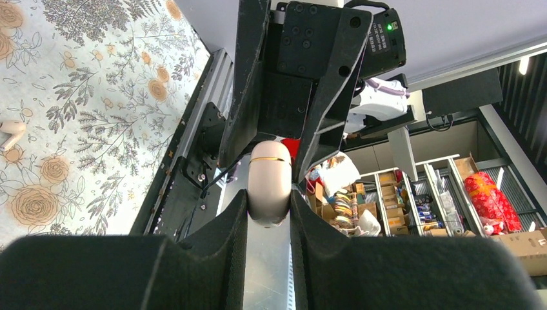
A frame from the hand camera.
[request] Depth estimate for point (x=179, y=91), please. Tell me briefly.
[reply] Somewhere near 20.6 inches.
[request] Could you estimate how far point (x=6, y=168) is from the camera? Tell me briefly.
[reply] It's 10.2 inches away.
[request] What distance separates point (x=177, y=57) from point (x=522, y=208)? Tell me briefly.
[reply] It's about 182.1 inches.
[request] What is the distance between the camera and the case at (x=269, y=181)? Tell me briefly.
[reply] It's about 5.2 inches away.
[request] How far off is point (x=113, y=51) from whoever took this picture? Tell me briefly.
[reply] Roughly 16.0 inches from the viewpoint.
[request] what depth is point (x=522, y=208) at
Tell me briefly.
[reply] About 140.1 inches.
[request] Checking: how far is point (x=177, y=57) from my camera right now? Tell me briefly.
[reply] Somewhere near 21.5 inches.
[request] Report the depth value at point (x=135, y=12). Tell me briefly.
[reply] Somewhere near 18.4 inches.
